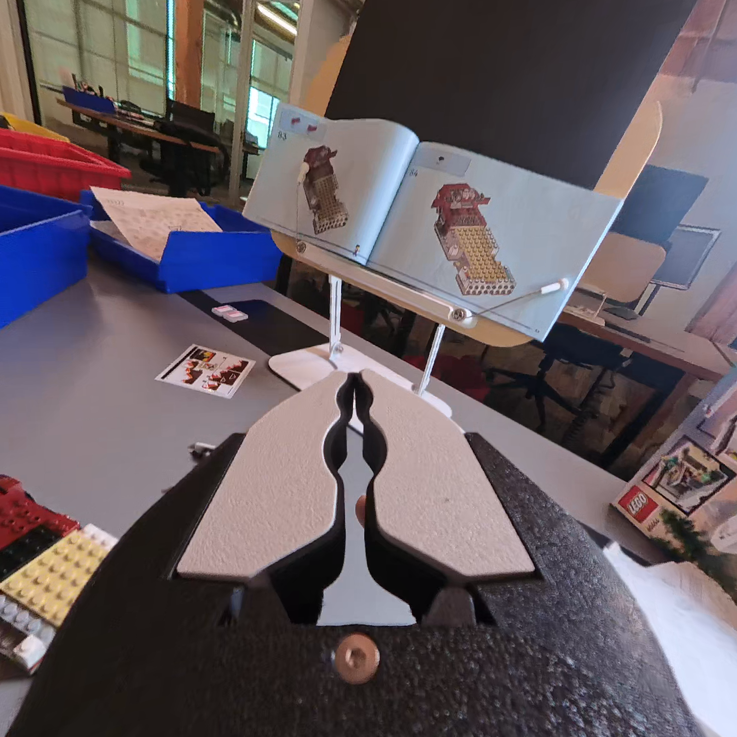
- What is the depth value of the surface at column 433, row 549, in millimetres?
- Estimated at 65 millimetres.
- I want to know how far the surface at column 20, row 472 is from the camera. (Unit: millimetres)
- Around 256 millimetres.
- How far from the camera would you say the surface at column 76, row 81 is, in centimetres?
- Roughly 308.9 centimetres.
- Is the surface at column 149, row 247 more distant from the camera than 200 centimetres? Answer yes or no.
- no
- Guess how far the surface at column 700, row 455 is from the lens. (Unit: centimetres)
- It's roughly 36.2 centimetres from the lens.
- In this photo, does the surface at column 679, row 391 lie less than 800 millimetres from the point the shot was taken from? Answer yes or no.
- no
